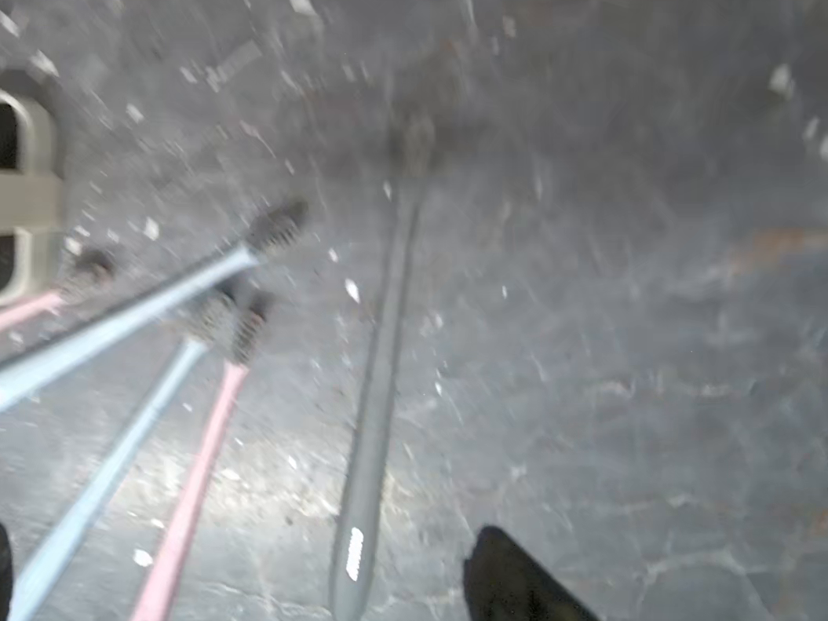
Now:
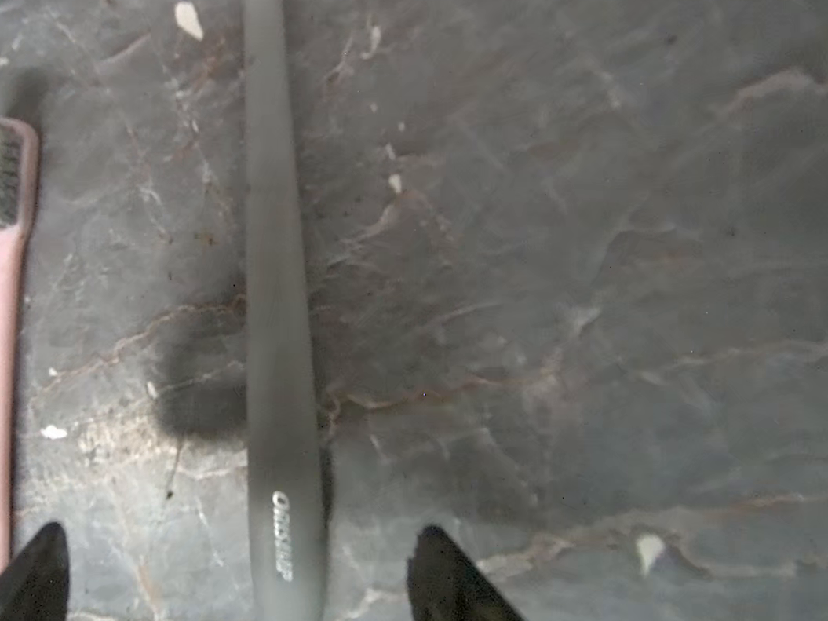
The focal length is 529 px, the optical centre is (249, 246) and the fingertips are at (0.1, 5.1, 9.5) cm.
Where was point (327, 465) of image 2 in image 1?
[378, 522]
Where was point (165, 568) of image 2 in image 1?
[277, 565]
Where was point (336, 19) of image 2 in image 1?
[423, 309]
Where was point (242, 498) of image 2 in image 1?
[331, 531]
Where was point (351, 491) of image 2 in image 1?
[388, 538]
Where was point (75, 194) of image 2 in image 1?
[275, 354]
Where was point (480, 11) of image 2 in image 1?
[488, 323]
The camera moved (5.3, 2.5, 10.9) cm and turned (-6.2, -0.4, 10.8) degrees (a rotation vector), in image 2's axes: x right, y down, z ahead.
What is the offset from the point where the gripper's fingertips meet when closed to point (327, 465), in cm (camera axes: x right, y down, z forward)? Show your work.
Match in image 1: (378, 522)
Lens distortion: small
With the camera's turn undone = (378, 522) rotated by (6.2, 0.4, -10.8) degrees = (418, 426)
Disparity in x = 418 - 327 = 91 px
Pixels from centre = 418 - 249 = 169 px
Depth = (focal length * move right - pixels from centre * move ahead) / disparity = (529 * 5.3 - 169 * 10.9) / 91 = (2803.7 - 1842.1) / 91 = 961.6 / 91 = 10.6 cm
Right of the camera ~ 1.6 cm
Down from the camera ~ 4.1 cm
From the fingertips = (right, down, depth) - fingertips = (1.6, 4.1, 10.6) - (0.1, 5.1, 9.5) = (1.5, -1.0, 1.1) cm
Is that point where the fingertips would close? maybe
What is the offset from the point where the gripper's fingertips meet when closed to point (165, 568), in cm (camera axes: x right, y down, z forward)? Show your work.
Match in image 1: (277, 565)
Lens distortion: small
With the camera's turn undone = (277, 565) rotated by (6.2, 0.4, -10.8) degrees = (330, 482)
Disparity in x = 330 - 165 = 165 px
Pixels from centre = 330 - 249 = 81 px
Depth = (focal length * move right - pixels from centre * move ahead) / disparity = (529 * 5.3 - 81 * 10.9) / 165 = (2803.7 - 882.9) / 165 = 1920.8 / 165 = 11.6 cm
Right of the camera ~ -1.8 cm
Down from the camera ~ 6.6 cm
From the fingertips = (right, down, depth) - fingertips = (-1.8, 6.6, 11.6) - (0.1, 5.1, 9.5) = (-1.9, 1.5, 2.1) cm
Is that point where the fingertips would close? no
